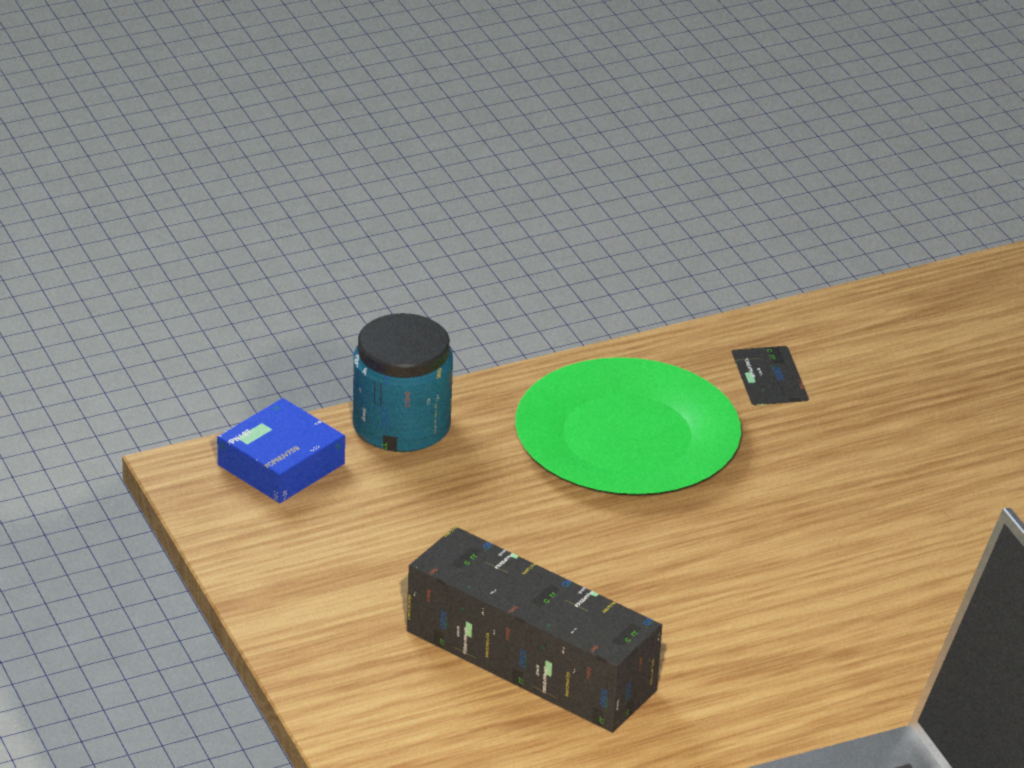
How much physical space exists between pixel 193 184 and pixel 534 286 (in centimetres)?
53.4

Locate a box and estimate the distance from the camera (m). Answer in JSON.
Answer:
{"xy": [281, 450], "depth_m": 3.195}

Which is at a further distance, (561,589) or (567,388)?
(567,388)

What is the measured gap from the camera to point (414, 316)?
3253 mm

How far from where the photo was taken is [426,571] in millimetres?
3006

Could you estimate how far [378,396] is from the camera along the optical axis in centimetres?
321.5

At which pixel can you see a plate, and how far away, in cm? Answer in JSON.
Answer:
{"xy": [628, 425], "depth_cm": 329.1}

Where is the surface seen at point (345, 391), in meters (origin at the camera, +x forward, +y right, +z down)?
(4.826, -0.219, 0.010)

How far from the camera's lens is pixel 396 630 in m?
3.057

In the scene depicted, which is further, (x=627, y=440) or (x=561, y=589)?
(x=627, y=440)

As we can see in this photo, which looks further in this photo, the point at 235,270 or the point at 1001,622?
the point at 235,270

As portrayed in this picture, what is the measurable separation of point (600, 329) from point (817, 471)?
1721mm

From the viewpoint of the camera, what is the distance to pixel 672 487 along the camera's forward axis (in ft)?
10.509

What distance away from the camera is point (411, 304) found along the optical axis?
16.377ft

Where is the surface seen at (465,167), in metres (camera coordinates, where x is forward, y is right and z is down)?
(5.271, -0.067, -0.311)

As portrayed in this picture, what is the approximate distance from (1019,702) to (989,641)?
6.0 centimetres

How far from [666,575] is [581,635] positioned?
19.9cm

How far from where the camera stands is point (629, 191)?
17.182 ft

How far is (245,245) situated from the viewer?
509.1cm
